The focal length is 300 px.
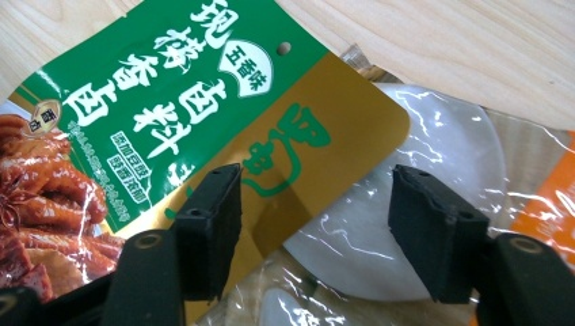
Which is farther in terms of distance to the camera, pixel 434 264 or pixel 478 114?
pixel 478 114

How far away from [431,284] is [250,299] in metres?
0.070

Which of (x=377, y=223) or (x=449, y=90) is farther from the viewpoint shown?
(x=449, y=90)

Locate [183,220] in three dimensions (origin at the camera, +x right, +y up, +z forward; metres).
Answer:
(-0.024, -0.013, 0.068)

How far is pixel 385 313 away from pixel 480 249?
0.150 feet

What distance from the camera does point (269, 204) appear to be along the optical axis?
0.117 m

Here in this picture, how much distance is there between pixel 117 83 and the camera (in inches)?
6.11

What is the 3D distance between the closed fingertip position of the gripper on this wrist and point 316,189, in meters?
0.005

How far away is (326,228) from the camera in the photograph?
109mm

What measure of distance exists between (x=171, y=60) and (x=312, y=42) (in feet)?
0.250

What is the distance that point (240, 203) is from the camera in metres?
0.110

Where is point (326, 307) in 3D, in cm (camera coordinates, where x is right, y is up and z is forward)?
(1.4, -5.1, 10.4)

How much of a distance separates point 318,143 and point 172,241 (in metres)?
0.067

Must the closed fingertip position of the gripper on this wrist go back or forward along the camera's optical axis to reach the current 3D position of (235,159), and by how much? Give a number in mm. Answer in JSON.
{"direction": "forward", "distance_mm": 22}

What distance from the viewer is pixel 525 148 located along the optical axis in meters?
0.098

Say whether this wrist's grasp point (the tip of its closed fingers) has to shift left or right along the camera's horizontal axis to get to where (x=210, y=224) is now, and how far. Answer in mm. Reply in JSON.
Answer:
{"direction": "left", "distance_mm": 27}

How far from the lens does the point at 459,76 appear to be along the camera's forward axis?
0.508 ft

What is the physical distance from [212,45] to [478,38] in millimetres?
144

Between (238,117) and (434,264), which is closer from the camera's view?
(434,264)

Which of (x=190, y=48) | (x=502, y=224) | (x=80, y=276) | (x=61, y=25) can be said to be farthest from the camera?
(x=61, y=25)

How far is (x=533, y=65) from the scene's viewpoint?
153 millimetres

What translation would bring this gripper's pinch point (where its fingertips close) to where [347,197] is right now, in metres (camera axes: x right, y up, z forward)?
(0.014, -0.006, -0.003)

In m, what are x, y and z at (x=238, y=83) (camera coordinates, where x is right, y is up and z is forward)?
(-0.025, 0.040, 0.149)

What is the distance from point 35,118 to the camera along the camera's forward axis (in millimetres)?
155

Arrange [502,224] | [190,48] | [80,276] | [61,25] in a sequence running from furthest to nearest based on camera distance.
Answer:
[61,25] → [190,48] → [80,276] → [502,224]

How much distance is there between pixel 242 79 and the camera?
14.9 centimetres

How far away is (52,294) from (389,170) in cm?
15.9
